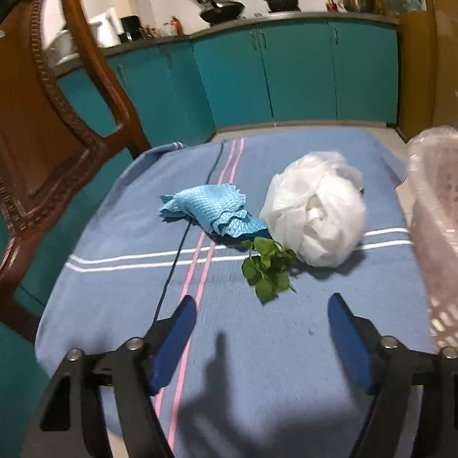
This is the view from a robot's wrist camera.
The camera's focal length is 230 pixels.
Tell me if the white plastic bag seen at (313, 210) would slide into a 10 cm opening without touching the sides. Yes.
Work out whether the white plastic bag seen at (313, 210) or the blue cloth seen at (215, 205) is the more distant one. The blue cloth.
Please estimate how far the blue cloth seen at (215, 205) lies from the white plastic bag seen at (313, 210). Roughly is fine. Approx. 9 cm.
